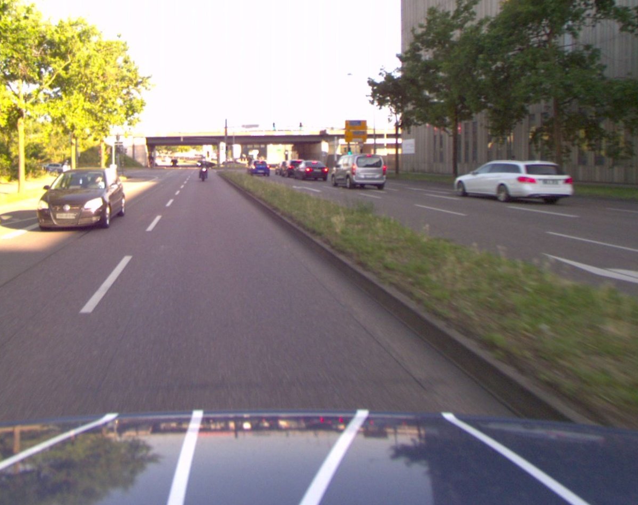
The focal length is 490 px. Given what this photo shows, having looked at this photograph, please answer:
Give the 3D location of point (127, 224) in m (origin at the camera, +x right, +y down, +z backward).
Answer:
(-5.08, -0.68, -12.17)

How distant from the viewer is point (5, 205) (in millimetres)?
15923

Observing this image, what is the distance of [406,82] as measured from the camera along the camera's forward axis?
3585 cm

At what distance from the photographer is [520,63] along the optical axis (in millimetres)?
23430

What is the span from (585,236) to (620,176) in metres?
24.4

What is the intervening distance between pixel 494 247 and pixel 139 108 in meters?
33.3

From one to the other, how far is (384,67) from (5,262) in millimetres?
39273

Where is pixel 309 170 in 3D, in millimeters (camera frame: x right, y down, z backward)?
(-899, -5872, -35273)

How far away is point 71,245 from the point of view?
931cm

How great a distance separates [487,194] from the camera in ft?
66.7

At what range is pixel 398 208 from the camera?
16433mm

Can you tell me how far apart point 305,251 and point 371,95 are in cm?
3677

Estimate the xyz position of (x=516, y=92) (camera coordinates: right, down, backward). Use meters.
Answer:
(9.39, -8.08, -26.34)

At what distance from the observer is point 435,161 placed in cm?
5396

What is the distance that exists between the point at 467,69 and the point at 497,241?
18654 millimetres

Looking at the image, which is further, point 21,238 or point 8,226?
point 8,226

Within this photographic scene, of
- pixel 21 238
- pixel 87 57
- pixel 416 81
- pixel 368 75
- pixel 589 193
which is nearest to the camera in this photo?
pixel 21 238

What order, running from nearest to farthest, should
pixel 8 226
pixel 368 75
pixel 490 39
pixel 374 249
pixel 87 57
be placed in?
1. pixel 374 249
2. pixel 8 226
3. pixel 87 57
4. pixel 490 39
5. pixel 368 75

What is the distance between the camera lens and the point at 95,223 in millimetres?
10161

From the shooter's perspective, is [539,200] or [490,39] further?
[490,39]

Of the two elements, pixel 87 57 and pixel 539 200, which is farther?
pixel 87 57

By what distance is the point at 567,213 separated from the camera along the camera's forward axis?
53.8 ft

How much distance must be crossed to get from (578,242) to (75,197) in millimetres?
10168
